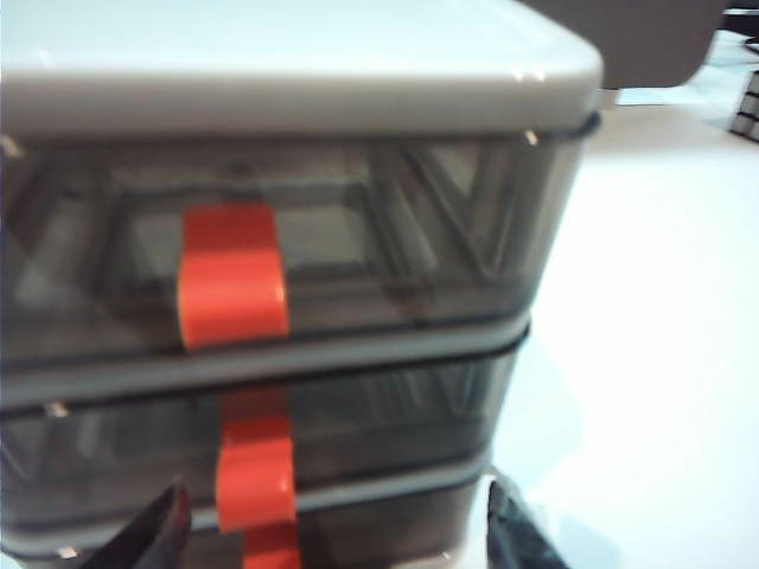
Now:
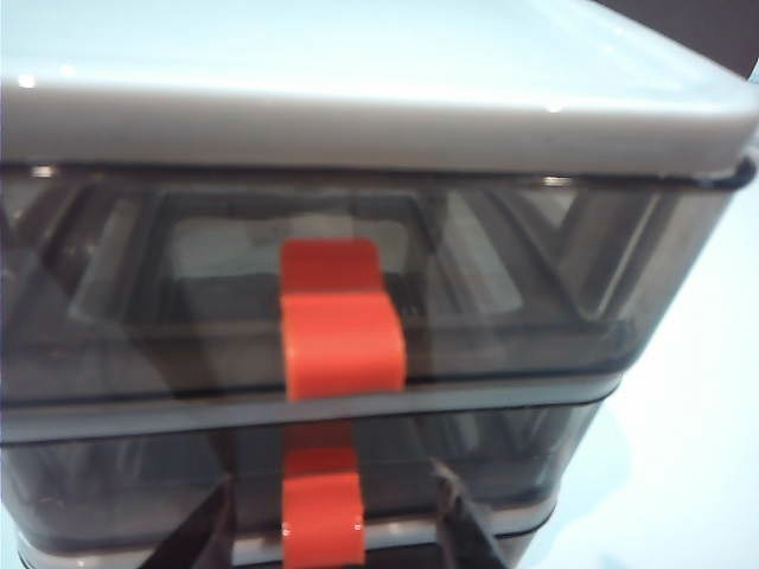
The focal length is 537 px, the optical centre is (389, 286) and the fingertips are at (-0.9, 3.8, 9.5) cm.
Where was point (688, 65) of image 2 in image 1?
[543, 33]
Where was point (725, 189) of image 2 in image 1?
[575, 140]
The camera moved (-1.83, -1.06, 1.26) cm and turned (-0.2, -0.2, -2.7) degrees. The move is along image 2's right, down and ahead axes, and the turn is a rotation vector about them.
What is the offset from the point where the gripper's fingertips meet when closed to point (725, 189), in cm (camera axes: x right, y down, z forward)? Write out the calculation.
Same point in image 1: (575, 140)
Lens distortion: small
Corrected for the turn = (575, 140) rotated by (0.2, 0.2, 2.7) degrees = (584, 147)
Disparity in x = 584 - 725 = -141 px
Pixels from centre = 584 - 389 = 195 px
Depth = (focal length · move right - pixels from centre · move ahead) / disparity = (537 · (-1.83) - 195 · 1.26) / (-141) = (-982.71 - 245.7) / (-141) = -1228.41 / (-141) = 8.7 cm
Right of the camera = (x - centre x) · depth / focal length = (725 - 389) · 8.7 / 537 = 5.4 cm
Down from the camera = (y - centre y) · depth / focal length = (189 - 286) · 8.7 / 537 = -1.6 cm
From the fingertips = (right, down, depth) - fingertips = (5.4, -1.6, 8.7) - (-0.9, 3.8, 9.5) = (6.3, -5.4, -0.8) cm
Between the fingers? no
